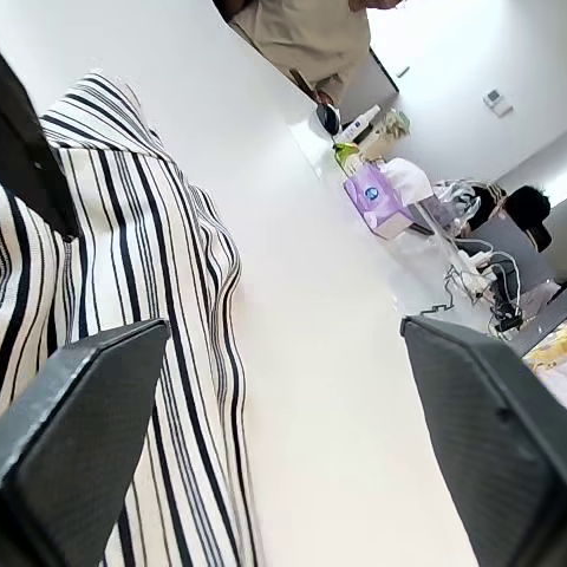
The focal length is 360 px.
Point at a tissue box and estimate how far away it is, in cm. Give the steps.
Pixel: (377, 201)
Edges: (356, 172), (398, 233)
Apparent size = √((398 − 356)² + (233 − 172)²) = 74 px
Actual size ≈ 14.8 cm
Distance from the camera = focal length × actual size / apparent size = 360 × 14.8 / 74 = 72.0 cm
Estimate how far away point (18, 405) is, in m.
0.060
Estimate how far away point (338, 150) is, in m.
0.813
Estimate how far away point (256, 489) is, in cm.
18.2
